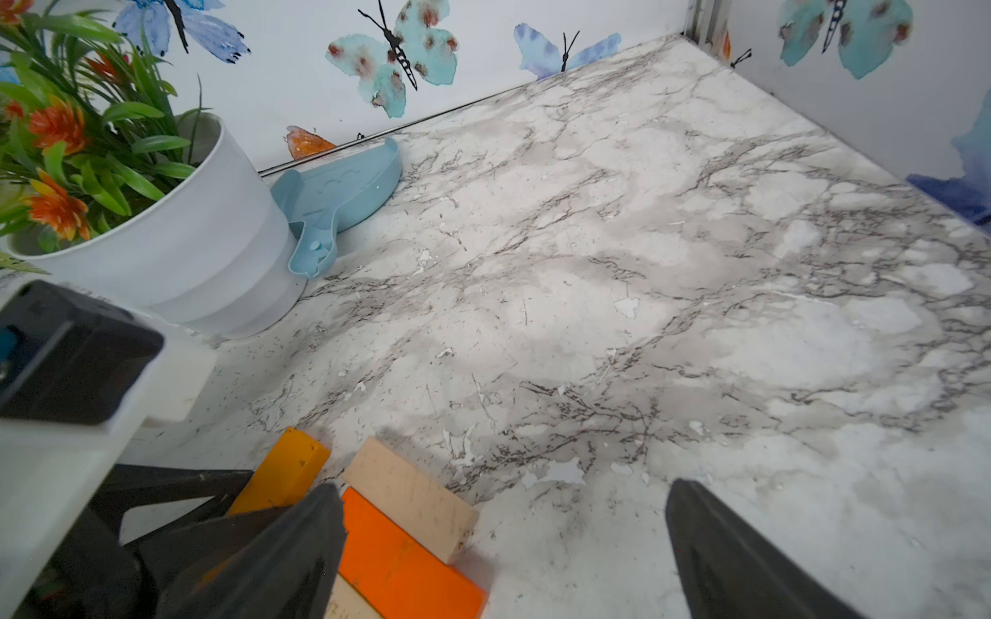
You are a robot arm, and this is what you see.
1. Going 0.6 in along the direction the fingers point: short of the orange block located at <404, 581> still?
Yes
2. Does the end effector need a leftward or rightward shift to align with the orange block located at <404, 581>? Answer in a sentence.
In the photo, the orange block located at <404, 581> is found to the left of the gripper.
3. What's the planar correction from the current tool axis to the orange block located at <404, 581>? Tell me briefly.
It's 1.8 in left and 3.7 in down.
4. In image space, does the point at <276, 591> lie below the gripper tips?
Yes.
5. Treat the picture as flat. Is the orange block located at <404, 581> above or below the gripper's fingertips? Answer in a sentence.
In the picture, the orange block located at <404, 581> is below the gripper's fingertips.
